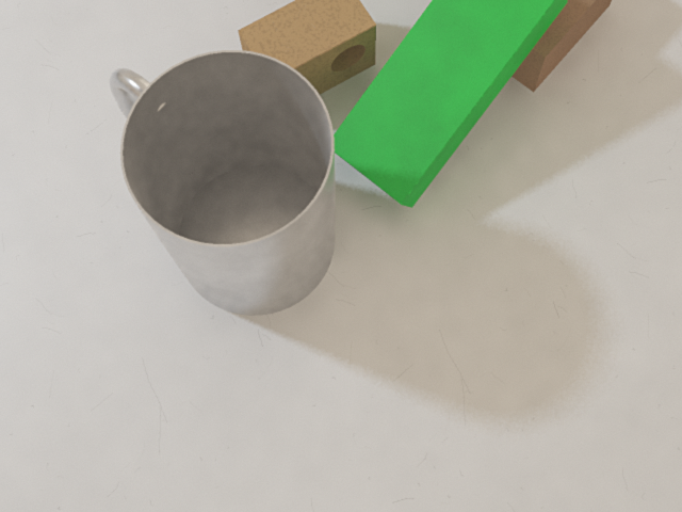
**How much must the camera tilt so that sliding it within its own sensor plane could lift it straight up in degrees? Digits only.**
72

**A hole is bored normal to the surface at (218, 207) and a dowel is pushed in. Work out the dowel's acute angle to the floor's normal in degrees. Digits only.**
0

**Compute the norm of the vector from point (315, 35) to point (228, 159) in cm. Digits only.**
8.1

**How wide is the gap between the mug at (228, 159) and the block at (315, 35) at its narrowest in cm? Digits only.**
2.9

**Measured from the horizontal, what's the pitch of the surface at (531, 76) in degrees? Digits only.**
90

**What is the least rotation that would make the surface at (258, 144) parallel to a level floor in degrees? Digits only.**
88

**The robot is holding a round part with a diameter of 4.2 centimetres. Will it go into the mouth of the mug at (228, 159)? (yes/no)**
yes

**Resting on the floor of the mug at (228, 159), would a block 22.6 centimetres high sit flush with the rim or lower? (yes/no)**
no

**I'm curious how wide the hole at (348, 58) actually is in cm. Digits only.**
2.2

